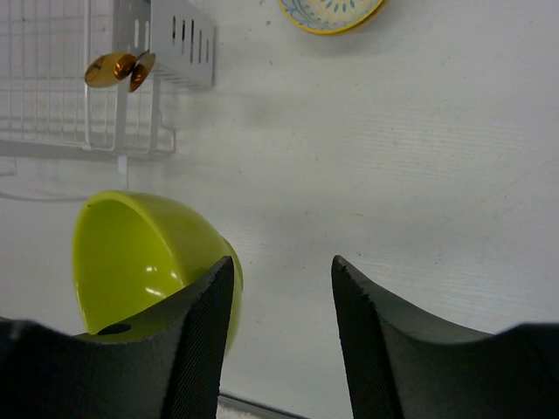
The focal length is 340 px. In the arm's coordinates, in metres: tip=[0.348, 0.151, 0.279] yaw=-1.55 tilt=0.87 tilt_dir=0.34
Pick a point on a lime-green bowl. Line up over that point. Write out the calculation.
Lime-green bowl: pixel (142, 246)
Spot straight below the gripper: (365, 216)
Error right in the image ~ -0.098 m
Error up in the image ~ -0.004 m
Image right, in the arm's axes = (cos(yaw), sin(yaw)) = (cos(-1.55), sin(-1.55)) = (0.021, -1.000)
Image up, in the arm's axes = (-sin(yaw), cos(yaw)) = (1.000, 0.021)
Move = error right * image right + error up * image up = -0.098 * (0.021, -1.000) + (-0.004) * (1.000, 0.021) = (-0.006, 0.098) m
New position = tip + move = (0.348, 0.151) + (-0.006, 0.098) = (0.342, 0.249) m
Length of the move = sqrt((-0.006)**2 + 0.098**2) = 0.098 m
Lined up before the move (within 0.02 m)? 0.098 >= 0.02, so no
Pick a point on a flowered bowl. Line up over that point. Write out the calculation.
Flowered bowl: pixel (317, 17)
Spot straight below the gripper: (365, 216)
Error right in the image ~ -0.048 m
Error up in the image ~ 0.216 m
Image right, in the arm's axes = (cos(yaw), sin(yaw)) = (cos(-1.55), sin(-1.55)) = (0.021, -1.000)
Image up, in the arm's axes = (-sin(yaw), cos(yaw)) = (1.000, 0.021)
Move = error right * image right + error up * image up = -0.048 * (0.021, -1.000) + 0.216 * (1.000, 0.021) = (0.215, 0.053) m
New position = tip + move = (0.348, 0.151) + (0.215, 0.053) = (0.563, 0.204) m
Length of the move = sqrt(0.215**2 + 0.053**2) = 0.221 m
Lined up before the move (within 0.02 m)? 0.221 >= 0.02, so no
